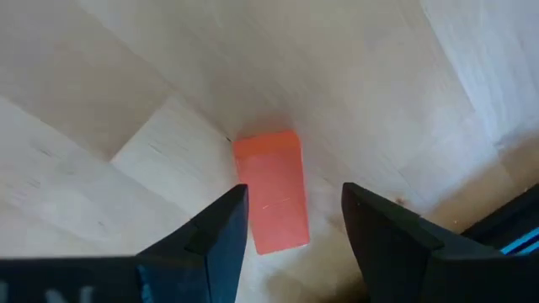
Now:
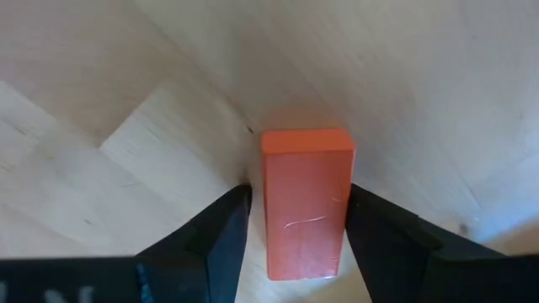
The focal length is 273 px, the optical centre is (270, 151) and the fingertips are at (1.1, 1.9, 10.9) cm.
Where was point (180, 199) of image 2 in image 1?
[178, 198]
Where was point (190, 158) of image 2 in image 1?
[183, 165]
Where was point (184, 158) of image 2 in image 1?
[179, 165]
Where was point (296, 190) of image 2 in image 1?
[264, 180]
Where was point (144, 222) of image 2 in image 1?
[148, 220]
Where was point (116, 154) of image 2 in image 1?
[124, 166]
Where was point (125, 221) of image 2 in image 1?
[132, 220]
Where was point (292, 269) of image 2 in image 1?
[274, 243]
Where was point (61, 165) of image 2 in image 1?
[80, 178]
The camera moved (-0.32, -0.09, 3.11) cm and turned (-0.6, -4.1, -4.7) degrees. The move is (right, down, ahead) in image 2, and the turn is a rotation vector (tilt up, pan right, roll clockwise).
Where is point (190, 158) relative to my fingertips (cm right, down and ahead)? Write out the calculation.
Match in image 1: (183, 165)
Lens distortion: small, but the parallax is too slight for a reliable depth
Depth by eye: about 9.5 cm
Right of the camera = (x - centre x) * depth / focal length = (190 - 270) * 9.5 / 273 = -2.8 cm
Down from the camera = (y - centre y) * depth / focal length = (158 - 151) * 9.5 / 273 = 0.2 cm
From the fingertips = (right, down, depth) - fingertips = (-2.8, 0.2, 9.5) - (1.1, 1.9, 10.9) = (-3.9, -1.7, -1.4) cm
Is that point where the fingertips would close? no
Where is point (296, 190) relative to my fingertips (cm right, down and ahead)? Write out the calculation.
Match in image 1: (264, 180)
Lens distortion: small
Corrected for the turn = (264, 180) rotated by (0.6, 4.1, 4.7) degrees = (281, 177)
Shift in x = 281 - 296 = -15 px
Pixels from centre = 281 - 270 = 11 px
Depth = (focal length * move right - pixels from centre * move ahead) / shift = (273 * (-0.32) - 11 * 3.11) / (-15) = (-87.36 - 34.21) / (-15) = -121.57 / (-15) = 8.1 cm
Right of the camera = (x - centre x) * depth / focal length = (296 - 270) * 8.1 / 273 = 0.8 cm
Down from the camera = (y - centre y) * depth / focal length = (190 - 151) * 8.1 / 273 = 1.2 cm
From the fingertips = (right, down, depth) - fingertips = (0.8, 1.2, 8.1) - (1.1, 1.9, 10.9) = (-0.3, -0.7, -2.8) cm
Is that point where the fingertips would close? maybe
